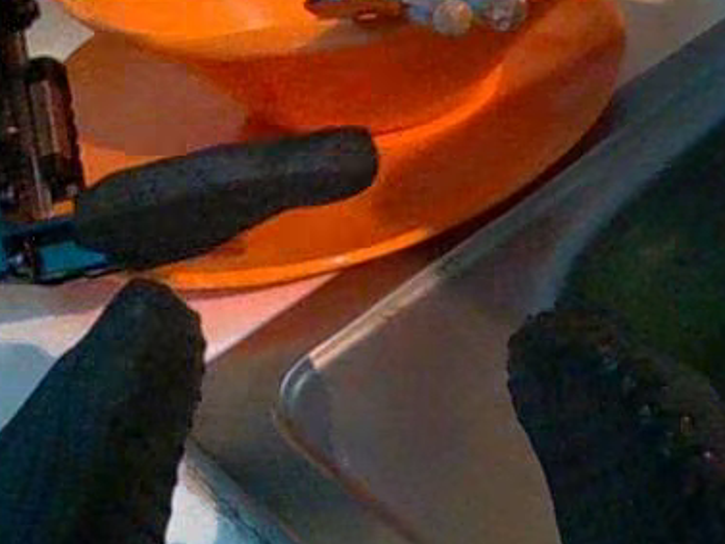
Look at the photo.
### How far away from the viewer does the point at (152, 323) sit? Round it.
The camera is 9 centimetres from the point at (152, 323).

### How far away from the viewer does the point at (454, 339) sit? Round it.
The camera is 20 centimetres from the point at (454, 339).

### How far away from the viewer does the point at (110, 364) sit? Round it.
The camera is 8 centimetres from the point at (110, 364).

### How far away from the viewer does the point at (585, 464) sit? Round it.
The camera is 9 centimetres from the point at (585, 464).

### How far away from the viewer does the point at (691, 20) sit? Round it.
The camera is 32 centimetres from the point at (691, 20).

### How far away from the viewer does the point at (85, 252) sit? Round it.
The camera is 16 centimetres from the point at (85, 252).

